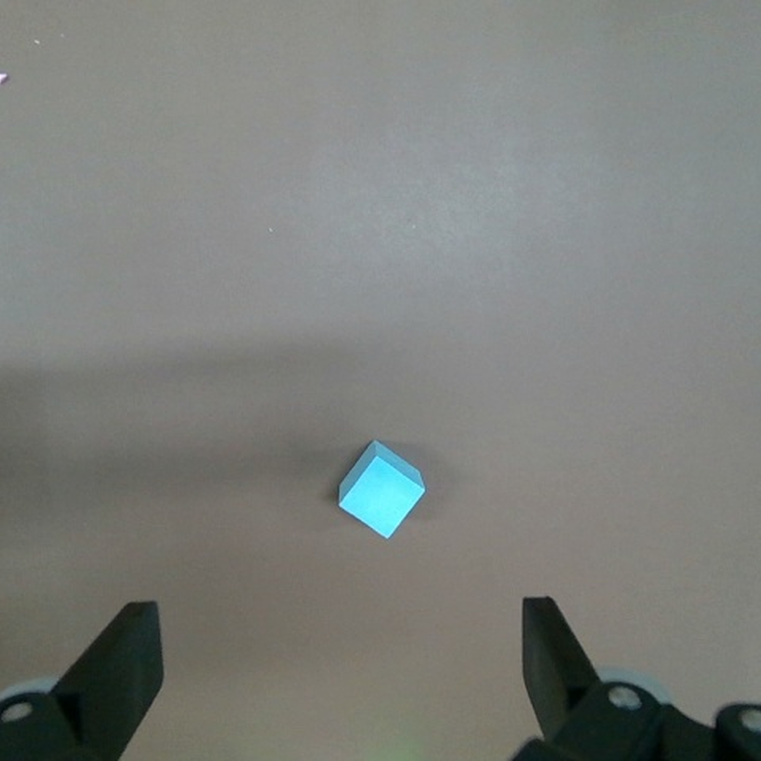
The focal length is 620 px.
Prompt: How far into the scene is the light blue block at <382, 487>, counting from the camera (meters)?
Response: Approximately 0.575 metres.

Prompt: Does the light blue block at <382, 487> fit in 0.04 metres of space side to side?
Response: Nope.

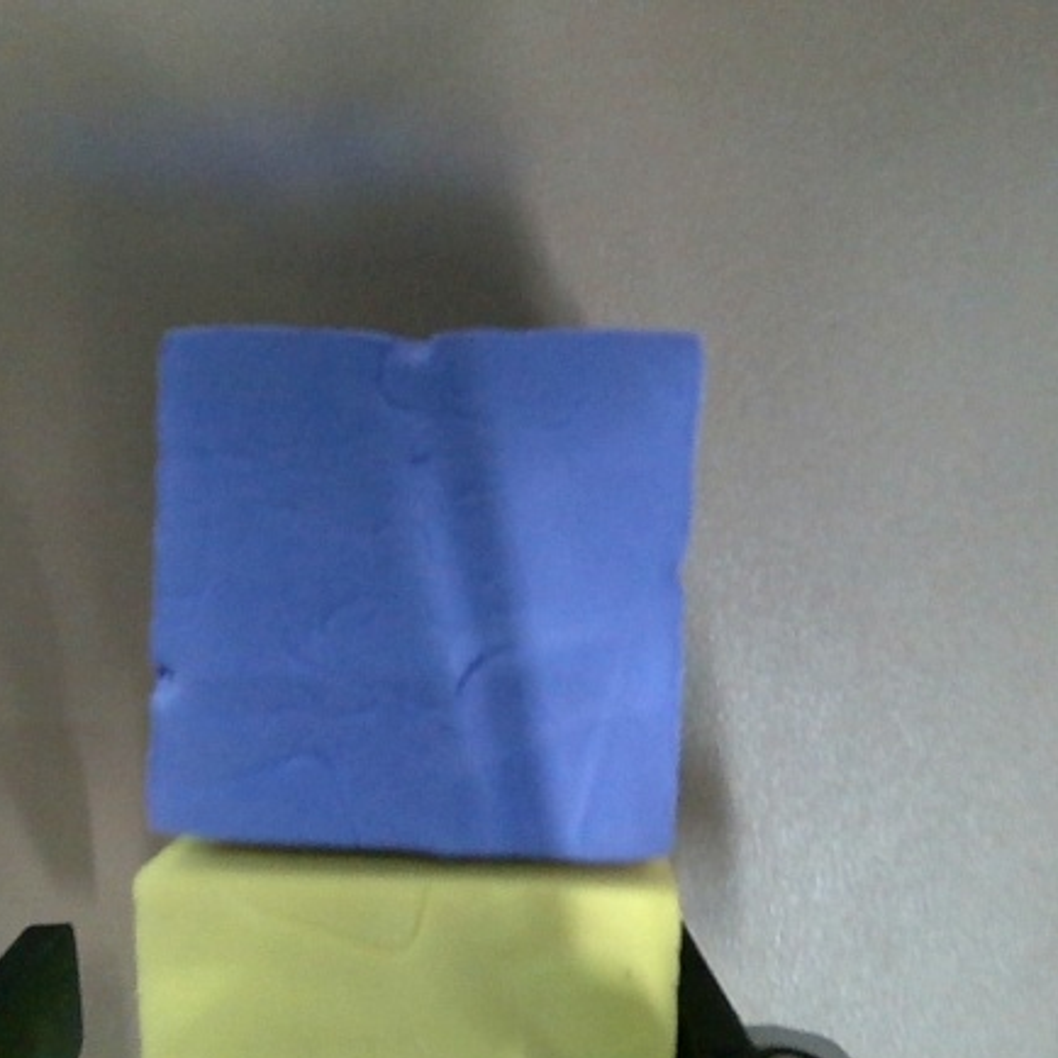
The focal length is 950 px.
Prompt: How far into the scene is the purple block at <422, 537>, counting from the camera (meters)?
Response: Approximately 0.103 metres.

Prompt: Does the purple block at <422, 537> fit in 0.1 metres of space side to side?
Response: Yep.

